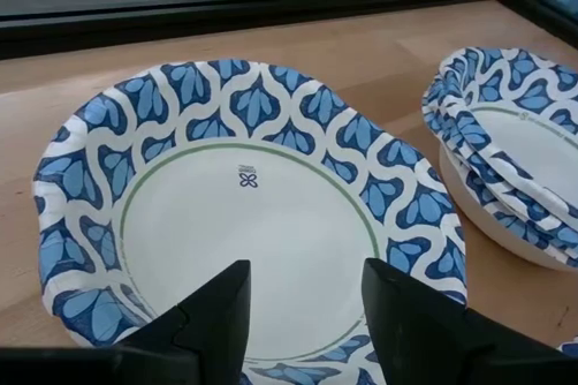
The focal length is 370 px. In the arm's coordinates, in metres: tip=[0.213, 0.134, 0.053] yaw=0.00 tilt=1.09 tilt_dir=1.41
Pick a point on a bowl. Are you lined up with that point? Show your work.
Bowl: at (214, 166)
Going straight down, the gripper lands at: (247, 353)
Offset right in the picture ≈ -0.024 m
Offset up in the picture ≈ 0.105 m
Picture right, in the arm's axes = (cos(yaw), sin(yaw)) = (cos(0.00), sin(0.00)) = (1.000, 0.000)
Picture up, in the arm's axes = (-sin(yaw), cos(yaw)) = (0.000, 1.000)
Move = offset right · picture right + offset up · picture up = -0.024 · (1.000, 0.000) + 0.105 · (0.000, 1.000) = (-0.024, 0.105) m
New position = tip + move = (0.213, 0.134) + (-0.024, 0.105) = (0.189, 0.239) m
Distance to move = √((-0.024)² + 0.105²) = 0.108 m
Lined up (within 0.02 m)? 0.108 ≥ 0.02, so no
